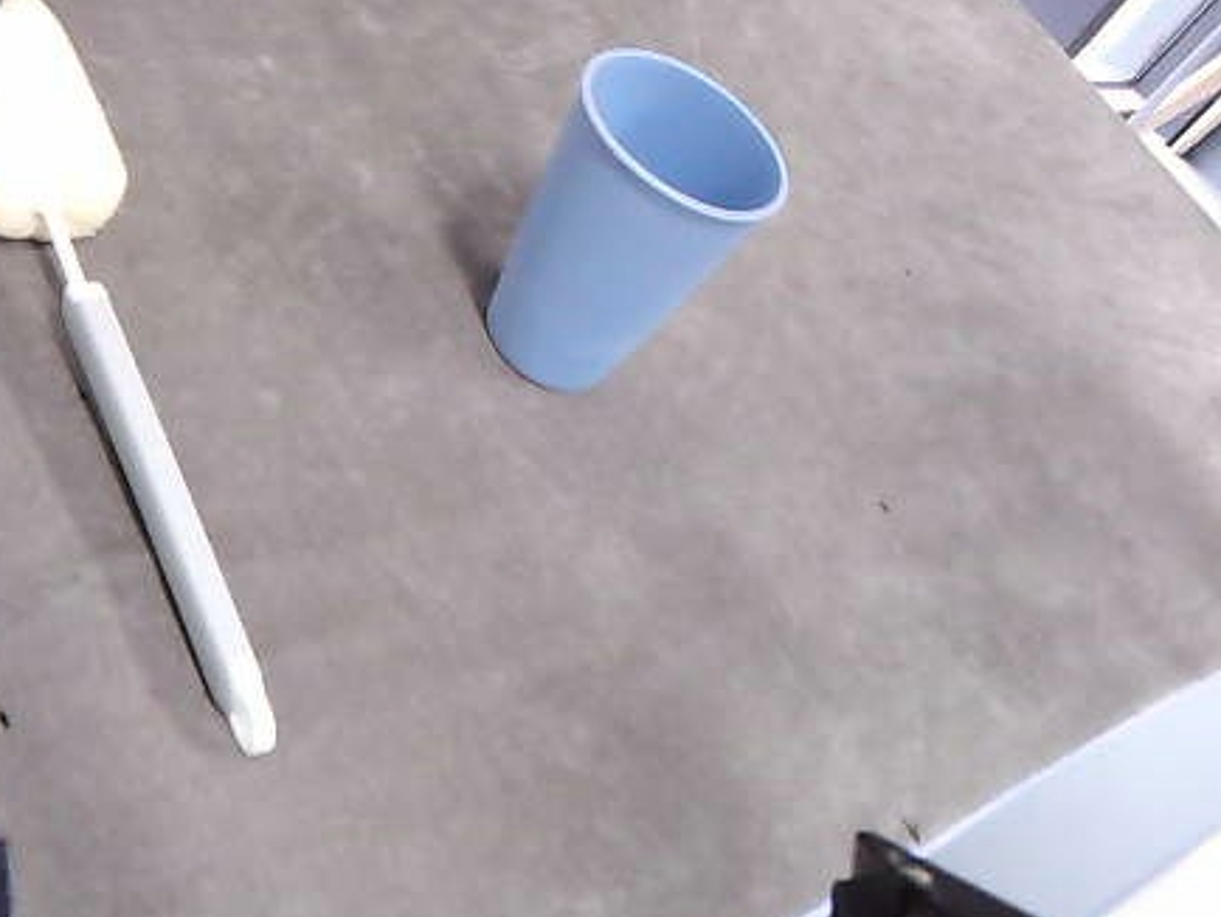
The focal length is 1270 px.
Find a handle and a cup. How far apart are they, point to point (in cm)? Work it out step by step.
Handle: at (113, 381), depth ≈ 40.8 cm
Cup: at (682, 144), depth ≈ 50.0 cm
Difference in the image plane ≈ 22.7 cm
Depth difference = 50.0 - 40.8 = 9.2 cm
Total distance = √(difference in the image plane² + depth difference²) = √(22.7² + 9.2²) = 24.5 cm
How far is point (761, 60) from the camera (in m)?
0.749
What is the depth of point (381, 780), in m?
0.390
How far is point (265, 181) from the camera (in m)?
0.518
